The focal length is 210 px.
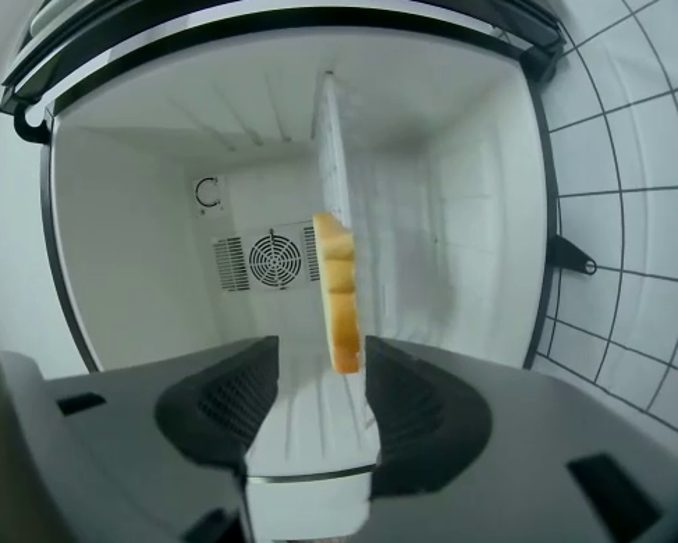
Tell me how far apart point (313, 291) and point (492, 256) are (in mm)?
247

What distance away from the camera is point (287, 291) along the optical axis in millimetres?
327

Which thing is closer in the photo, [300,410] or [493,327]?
[493,327]

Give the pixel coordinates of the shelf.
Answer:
[330,156]

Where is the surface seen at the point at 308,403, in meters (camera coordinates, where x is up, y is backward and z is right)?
(-0.175, -0.260, -0.037)

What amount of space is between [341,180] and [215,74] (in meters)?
0.117

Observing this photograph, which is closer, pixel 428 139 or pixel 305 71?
pixel 305 71

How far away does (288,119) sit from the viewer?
179 millimetres

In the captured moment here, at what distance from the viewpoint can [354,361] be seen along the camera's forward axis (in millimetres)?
156

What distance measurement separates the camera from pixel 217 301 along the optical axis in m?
0.318

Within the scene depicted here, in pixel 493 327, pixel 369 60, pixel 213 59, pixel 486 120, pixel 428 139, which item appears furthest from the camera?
pixel 428 139

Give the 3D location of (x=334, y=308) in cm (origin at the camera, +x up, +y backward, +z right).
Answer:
(-2.5, -14.0, -0.3)

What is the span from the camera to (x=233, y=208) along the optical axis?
280 mm

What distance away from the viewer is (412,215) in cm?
31.2

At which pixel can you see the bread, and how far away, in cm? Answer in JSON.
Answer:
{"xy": [341, 295], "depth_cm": 13.7}

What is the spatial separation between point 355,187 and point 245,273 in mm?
216

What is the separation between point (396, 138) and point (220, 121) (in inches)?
9.04

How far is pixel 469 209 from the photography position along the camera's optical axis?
22.5 cm

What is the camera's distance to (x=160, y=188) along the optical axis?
197mm
